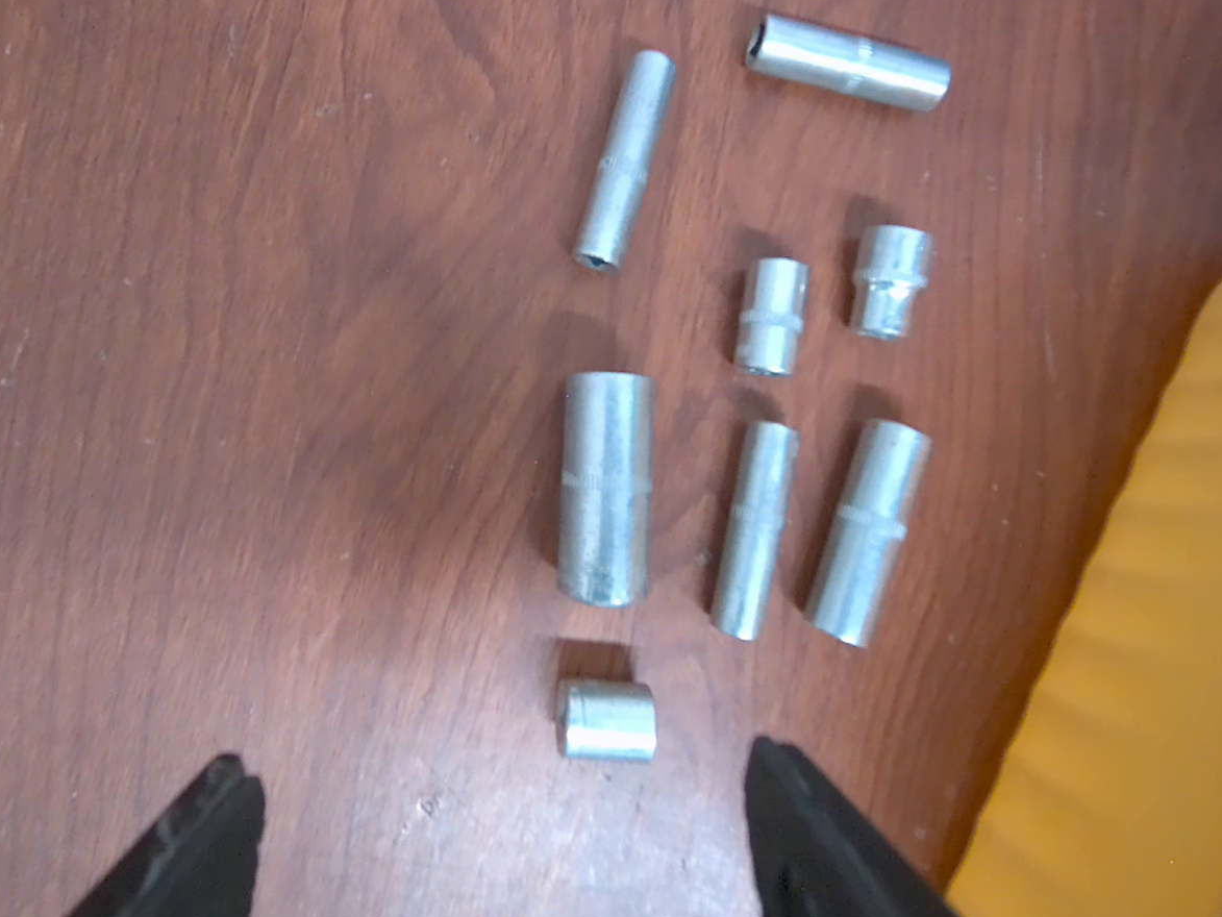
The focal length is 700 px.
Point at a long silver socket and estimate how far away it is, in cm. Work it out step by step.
Position in the image: (891, 456)
Edge pixels: (835, 637), (902, 424)
Apparent size = √((902 - 835)² + (637 - 424)²) = 223 px
True size ≈ 4.8 cm
Depth = focal length · true size / apparent size = 700 · 4.8 / 223 = 15.1 cm
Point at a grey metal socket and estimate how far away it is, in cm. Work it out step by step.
Position in the image: (647, 88)
Edge pixels: (596, 269), (657, 52)
Apparent size = √((657 - 596)² + (269 - 52)²) = 225 px
True size ≈ 4.9 cm
Depth = focal length · true size / apparent size = 700 · 4.9 / 225 = 15.2 cm
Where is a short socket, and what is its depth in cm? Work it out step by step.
Position in the image: (779, 283)
Edge pixels: (765, 375), (779, 259)
Apparent size = √((779 - 765)² + (375 - 259)²) = 117 px
True size ≈ 2.5 cm
Depth = focal length · true size / apparent size = 700 · 2.5 / 117 = 15.0 cm
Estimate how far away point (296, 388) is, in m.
0.161
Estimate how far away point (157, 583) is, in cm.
15.7
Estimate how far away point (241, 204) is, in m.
0.162
